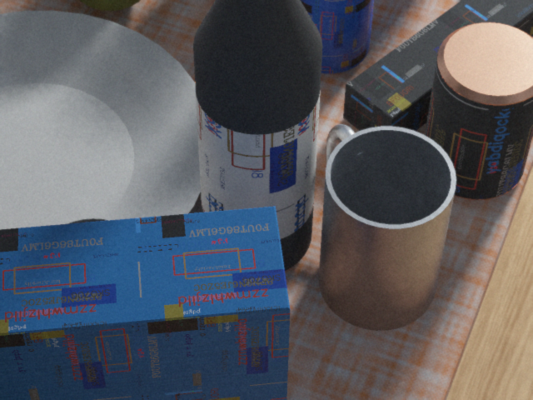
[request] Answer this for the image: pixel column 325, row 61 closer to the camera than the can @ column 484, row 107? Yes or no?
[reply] No.
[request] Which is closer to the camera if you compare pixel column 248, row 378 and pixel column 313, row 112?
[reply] pixel column 248, row 378
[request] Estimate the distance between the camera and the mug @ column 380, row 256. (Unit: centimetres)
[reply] 81.7
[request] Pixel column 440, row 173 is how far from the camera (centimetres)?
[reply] 84.0
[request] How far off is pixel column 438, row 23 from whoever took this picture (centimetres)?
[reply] 100.3
